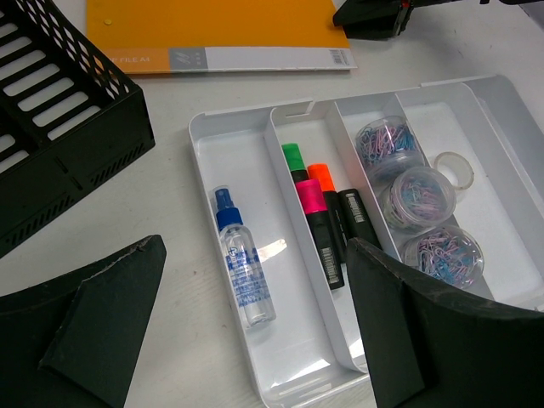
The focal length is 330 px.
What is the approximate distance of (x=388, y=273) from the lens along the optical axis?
9.8 centimetres

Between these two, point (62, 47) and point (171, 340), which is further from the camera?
point (62, 47)

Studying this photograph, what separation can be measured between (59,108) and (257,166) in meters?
0.21

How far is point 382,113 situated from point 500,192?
6.63 inches

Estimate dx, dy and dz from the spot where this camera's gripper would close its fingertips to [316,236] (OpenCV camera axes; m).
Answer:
(0.053, 0.011, 0.161)

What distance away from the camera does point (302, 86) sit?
410mm

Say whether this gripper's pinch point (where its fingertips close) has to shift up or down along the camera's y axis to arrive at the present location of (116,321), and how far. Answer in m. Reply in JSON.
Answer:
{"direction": "down", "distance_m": 0.019}

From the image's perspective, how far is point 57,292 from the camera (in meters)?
0.08

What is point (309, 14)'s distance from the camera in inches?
17.72

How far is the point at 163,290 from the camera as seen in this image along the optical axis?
0.30 meters

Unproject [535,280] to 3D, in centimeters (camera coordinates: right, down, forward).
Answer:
(29.9, 8.1, 36.6)

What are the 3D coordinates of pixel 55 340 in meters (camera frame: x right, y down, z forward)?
(-0.047, 0.030, 0.074)

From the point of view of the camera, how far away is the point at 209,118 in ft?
1.08

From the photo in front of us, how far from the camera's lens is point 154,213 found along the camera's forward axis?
322 millimetres

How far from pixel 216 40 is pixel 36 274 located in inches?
12.44

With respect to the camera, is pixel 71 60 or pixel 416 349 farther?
pixel 71 60

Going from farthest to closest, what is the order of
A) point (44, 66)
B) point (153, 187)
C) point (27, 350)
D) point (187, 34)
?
point (187, 34)
point (44, 66)
point (153, 187)
point (27, 350)

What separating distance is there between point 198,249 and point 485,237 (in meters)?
0.32

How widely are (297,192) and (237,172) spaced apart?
0.238ft

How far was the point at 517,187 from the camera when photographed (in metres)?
0.38

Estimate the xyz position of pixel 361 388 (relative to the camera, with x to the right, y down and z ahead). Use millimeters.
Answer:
(87, 164, 298)

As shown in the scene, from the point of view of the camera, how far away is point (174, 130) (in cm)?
35.8

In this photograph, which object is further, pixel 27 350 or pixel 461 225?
pixel 461 225

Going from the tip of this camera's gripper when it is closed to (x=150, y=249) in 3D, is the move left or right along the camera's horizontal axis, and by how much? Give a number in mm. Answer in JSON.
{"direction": "left", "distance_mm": 40}

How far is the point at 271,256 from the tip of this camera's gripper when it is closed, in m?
0.18

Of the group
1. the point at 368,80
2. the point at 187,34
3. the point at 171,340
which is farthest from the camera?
the point at 368,80

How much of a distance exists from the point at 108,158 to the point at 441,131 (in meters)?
0.39
